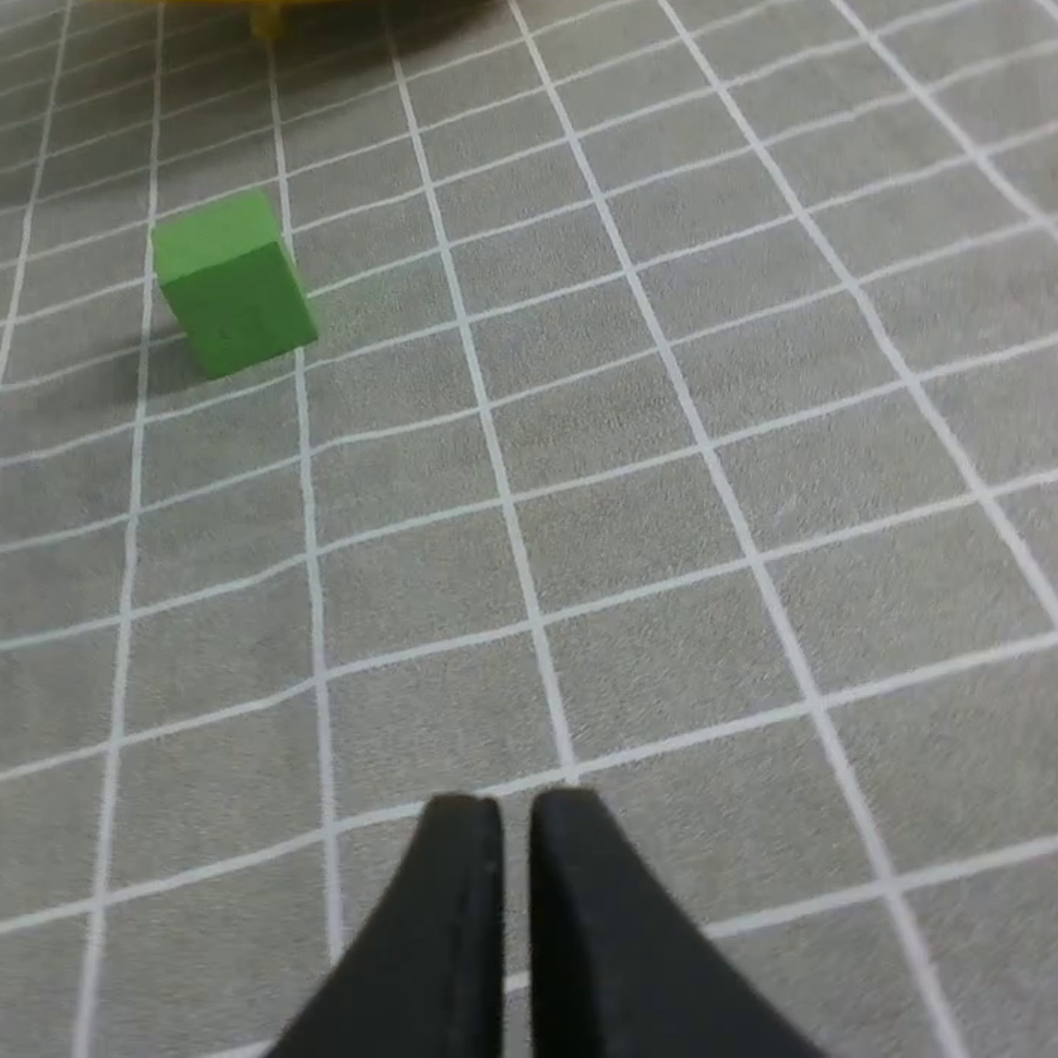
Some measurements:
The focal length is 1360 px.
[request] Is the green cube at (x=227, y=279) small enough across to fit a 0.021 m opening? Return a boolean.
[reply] False
